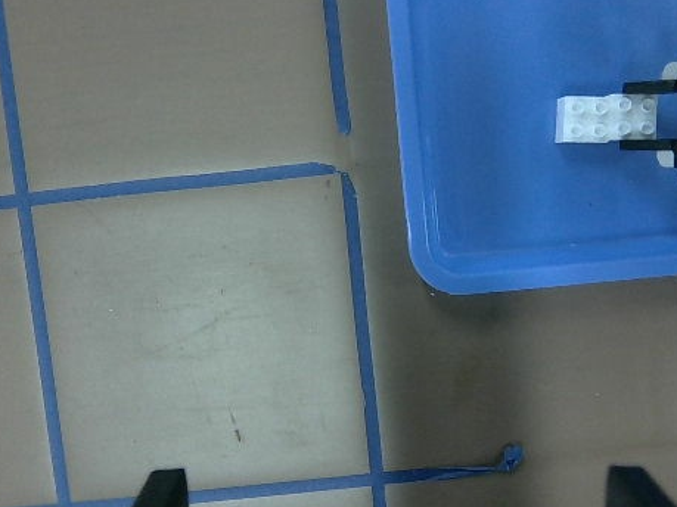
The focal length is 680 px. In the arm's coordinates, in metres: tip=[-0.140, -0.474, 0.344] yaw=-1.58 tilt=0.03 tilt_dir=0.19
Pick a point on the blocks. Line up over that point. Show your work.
Blocks: at (609, 118)
Where the gripper would land: (367, 270)
Gap right in the picture ≈ 0.170 m
Gap up in the picture ≈ 0.110 m
Picture right, in the arm's axes = (cos(yaw), sin(yaw)) = (cos(-1.58), sin(-1.58)) = (-0.009, -1.000)
Picture up, in the arm's axes = (-sin(yaw), cos(yaw)) = (1.000, -0.009)
Move = gap right * picture right + gap up * picture up = 0.170 * (-0.009, -1.000) + 0.110 * (1.000, -0.009) = (0.108, -0.171) m
Goal = tip + move = (-0.140, -0.474) + (0.108, -0.171) = (-0.032, -0.645) m
Length of the move = sqrt(0.108^2 + (-0.171)^2) = 0.202 m
Lined up already (within 0.02 m)? 0.202 >= 0.02, so no
